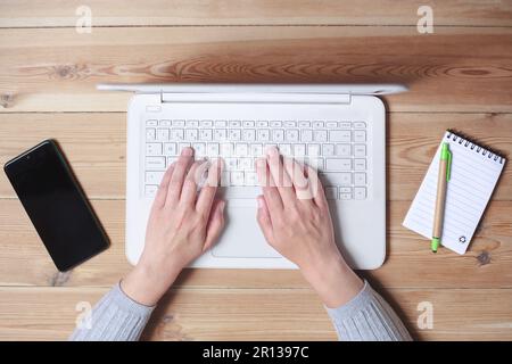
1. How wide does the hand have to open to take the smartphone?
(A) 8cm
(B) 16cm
(A)
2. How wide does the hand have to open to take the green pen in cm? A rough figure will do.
1cm
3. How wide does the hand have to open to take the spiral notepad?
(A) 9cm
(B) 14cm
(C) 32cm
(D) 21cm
(A)
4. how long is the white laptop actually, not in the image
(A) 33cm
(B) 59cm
(A)
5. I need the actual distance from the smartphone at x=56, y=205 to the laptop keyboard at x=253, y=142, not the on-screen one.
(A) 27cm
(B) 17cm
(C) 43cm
(A)
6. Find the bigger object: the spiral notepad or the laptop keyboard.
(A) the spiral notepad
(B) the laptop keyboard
(B)
